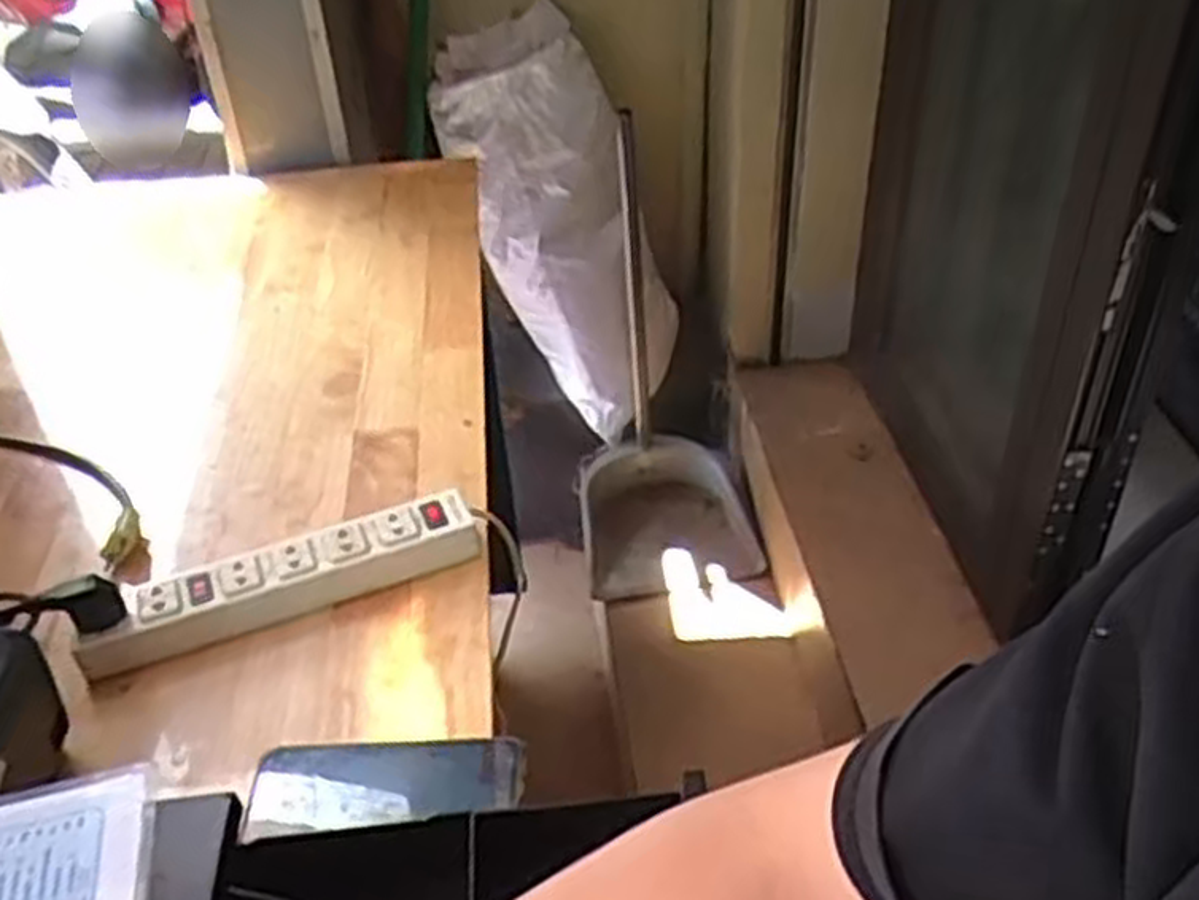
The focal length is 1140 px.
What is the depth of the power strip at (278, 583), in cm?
85.0
